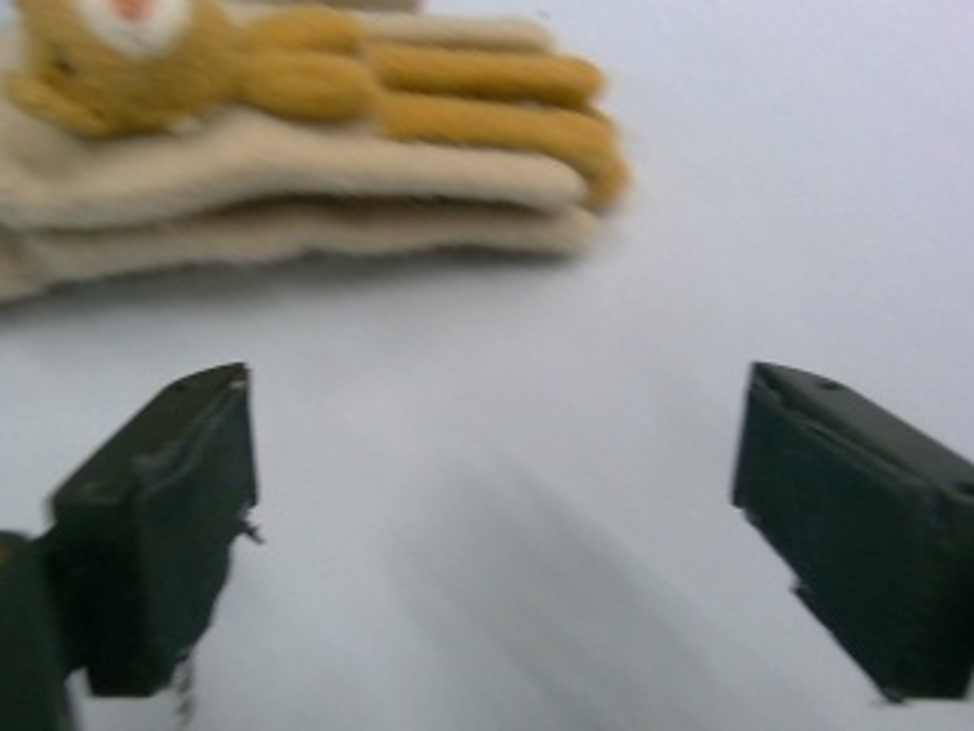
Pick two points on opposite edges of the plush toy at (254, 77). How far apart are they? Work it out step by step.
Actual span ≈ 13.4 cm
Opposite edges: (27, 47), (609, 126)
Span in pixels = √((609 - 27)² + (126 - 47)²) = 587 px
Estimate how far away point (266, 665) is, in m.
0.123
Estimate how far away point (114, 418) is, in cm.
14.9
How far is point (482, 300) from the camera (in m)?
0.169
